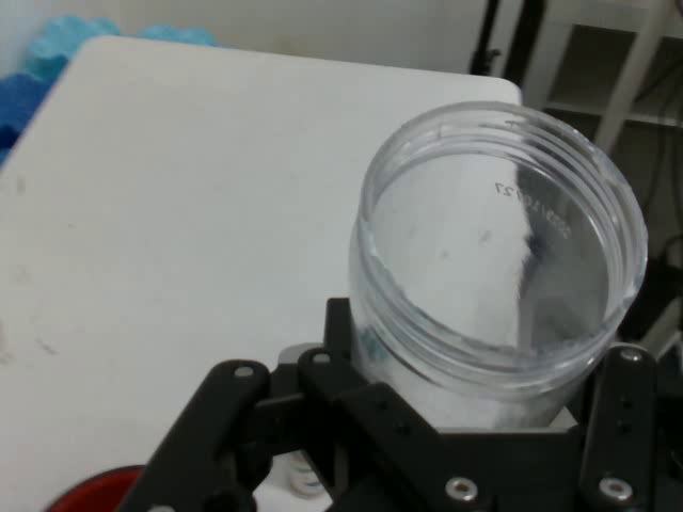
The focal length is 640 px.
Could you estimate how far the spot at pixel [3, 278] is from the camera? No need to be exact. About 0.65 metres.
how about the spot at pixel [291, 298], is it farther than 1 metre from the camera no
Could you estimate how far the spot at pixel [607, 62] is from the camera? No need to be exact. That's 1.41 metres.
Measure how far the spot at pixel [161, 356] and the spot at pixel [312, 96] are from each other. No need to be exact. About 0.39 metres apart.
